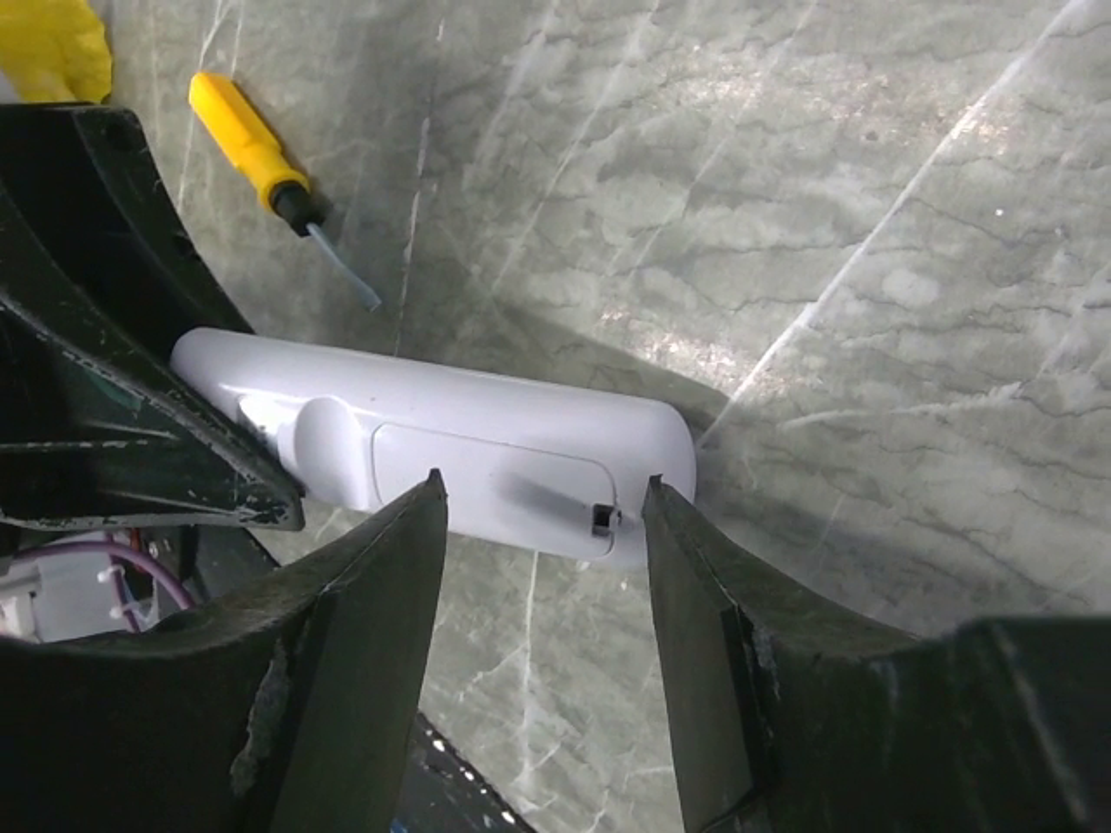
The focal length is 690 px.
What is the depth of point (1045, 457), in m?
0.121
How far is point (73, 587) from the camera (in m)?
0.590
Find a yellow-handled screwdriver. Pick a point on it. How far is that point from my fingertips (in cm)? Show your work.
Where the fingertips would meet: pixel (543, 497), depth ≈ 14.9 cm
Yellow-handled screwdriver: pixel (252, 148), depth ≈ 25.7 cm
Forward = object depth - fingertip depth = 25.7 - 14.9 = 10.8 cm
Right of the fingertips ≈ -11.4 cm
Down from the fingertips ≈ -11.9 cm
Total distance = √(forward² + right² + down²) = √(10.8² + (-11.4)² + (-11.9)²) = 19.7 cm
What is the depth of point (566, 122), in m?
0.178
